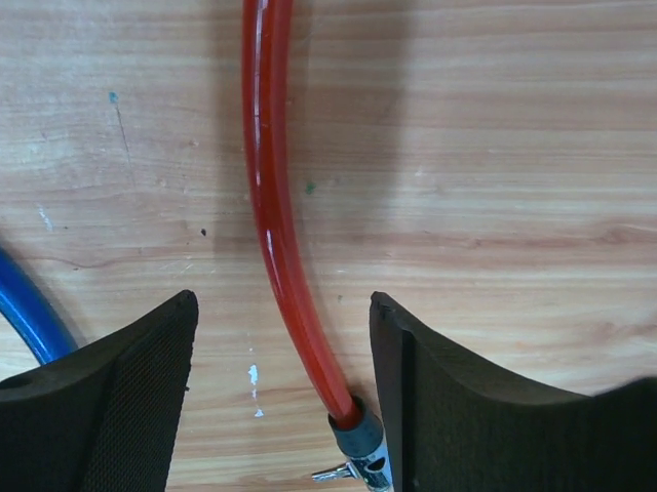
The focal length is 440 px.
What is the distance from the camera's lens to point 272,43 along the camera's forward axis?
0.382 ft

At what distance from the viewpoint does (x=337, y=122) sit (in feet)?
0.453

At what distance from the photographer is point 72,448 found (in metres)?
0.064

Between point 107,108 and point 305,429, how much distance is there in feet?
0.631

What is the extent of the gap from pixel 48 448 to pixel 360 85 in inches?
4.57

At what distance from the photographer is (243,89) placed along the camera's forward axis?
12.5 centimetres

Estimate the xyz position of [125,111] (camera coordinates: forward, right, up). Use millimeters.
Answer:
(127, -60, 40)

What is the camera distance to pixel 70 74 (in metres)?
0.119

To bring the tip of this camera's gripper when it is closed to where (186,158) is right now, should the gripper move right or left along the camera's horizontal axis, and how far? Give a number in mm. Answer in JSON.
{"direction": "left", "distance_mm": 31}

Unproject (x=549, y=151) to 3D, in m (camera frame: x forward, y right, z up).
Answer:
(0.154, 0.075, 0.032)

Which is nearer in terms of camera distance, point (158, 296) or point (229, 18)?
point (229, 18)

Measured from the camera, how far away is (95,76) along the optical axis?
0.395ft

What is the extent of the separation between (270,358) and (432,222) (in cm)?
9.6

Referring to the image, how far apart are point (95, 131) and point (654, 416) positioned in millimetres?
143

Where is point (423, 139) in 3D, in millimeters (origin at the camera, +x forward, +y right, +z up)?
(146, 31, 35)

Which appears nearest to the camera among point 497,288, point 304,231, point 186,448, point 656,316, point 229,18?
point 229,18

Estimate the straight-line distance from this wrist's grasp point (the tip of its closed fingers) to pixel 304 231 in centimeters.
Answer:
2.8

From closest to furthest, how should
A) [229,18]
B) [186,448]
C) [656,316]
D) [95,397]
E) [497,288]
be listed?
[95,397]
[229,18]
[497,288]
[656,316]
[186,448]

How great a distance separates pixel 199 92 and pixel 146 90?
1.5cm

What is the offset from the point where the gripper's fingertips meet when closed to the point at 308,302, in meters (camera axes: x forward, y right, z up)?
(0.026, 0.007, -0.004)

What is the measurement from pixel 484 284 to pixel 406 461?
0.361 feet

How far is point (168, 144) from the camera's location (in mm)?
135

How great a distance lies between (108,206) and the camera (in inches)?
5.73

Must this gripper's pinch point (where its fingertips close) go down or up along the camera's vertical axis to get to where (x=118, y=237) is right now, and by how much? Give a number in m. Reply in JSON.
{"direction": "up", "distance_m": 0.022}

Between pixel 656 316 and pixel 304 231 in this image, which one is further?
pixel 656 316

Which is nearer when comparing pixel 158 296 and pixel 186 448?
pixel 158 296

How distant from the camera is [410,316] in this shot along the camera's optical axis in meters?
0.116
